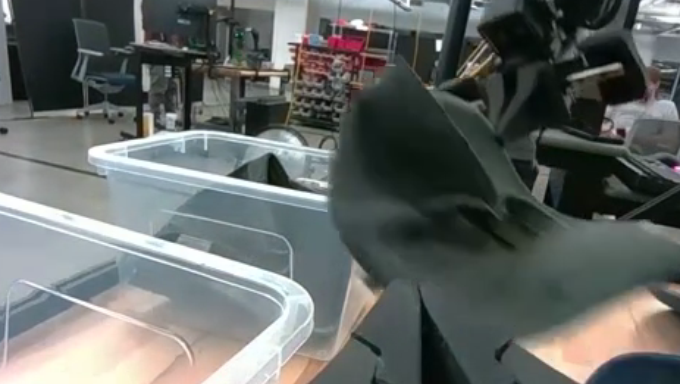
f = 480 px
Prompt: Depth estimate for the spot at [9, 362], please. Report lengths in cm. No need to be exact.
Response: 38

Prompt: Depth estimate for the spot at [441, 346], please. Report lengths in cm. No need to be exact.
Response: 8

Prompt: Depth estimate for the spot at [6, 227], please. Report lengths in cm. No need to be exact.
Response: 36

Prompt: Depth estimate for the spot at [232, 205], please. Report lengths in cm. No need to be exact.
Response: 42

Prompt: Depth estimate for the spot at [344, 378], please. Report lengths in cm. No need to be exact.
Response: 6

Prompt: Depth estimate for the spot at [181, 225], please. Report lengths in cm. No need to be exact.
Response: 44

